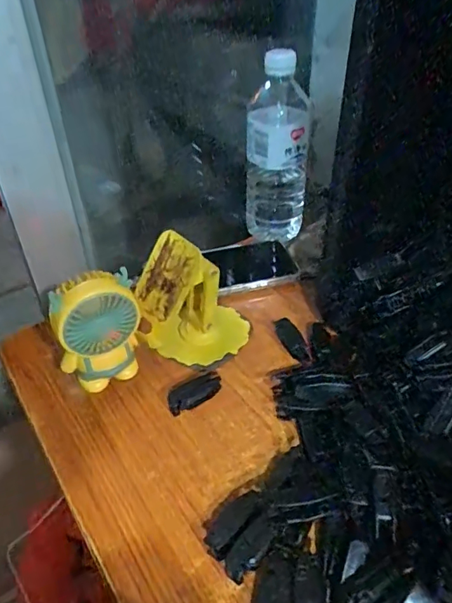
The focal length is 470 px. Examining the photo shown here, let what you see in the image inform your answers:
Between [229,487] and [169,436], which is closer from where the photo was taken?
[229,487]

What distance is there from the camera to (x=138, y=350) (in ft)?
1.415

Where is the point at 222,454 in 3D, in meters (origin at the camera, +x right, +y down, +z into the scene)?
(-0.003, 0.118, 0.364)

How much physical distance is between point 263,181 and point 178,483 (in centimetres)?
36.0

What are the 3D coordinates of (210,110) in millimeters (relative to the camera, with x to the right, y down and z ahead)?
(-19, -230, 568)

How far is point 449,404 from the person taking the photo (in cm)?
32.3

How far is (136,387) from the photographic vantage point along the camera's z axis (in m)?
0.417

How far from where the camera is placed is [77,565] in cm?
76.7

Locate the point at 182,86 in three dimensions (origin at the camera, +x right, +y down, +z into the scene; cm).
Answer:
(-4.7, -23.0, 50.5)

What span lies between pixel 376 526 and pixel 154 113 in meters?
0.471

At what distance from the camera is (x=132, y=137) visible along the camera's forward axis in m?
0.605

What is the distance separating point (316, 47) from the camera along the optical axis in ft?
1.597

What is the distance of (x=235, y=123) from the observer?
61.1 centimetres

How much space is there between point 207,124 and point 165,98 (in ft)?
0.284

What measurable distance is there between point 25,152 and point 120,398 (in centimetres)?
42.9

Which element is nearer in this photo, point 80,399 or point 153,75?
point 80,399

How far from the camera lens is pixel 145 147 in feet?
2.066

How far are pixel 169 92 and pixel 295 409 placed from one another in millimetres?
359

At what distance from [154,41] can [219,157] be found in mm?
271

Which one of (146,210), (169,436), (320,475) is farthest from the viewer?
(146,210)

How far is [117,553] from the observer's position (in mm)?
311

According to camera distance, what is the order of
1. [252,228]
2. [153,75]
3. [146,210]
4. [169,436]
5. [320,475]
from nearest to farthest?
[320,475] → [169,436] → [153,75] → [252,228] → [146,210]

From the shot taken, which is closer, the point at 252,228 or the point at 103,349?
the point at 103,349
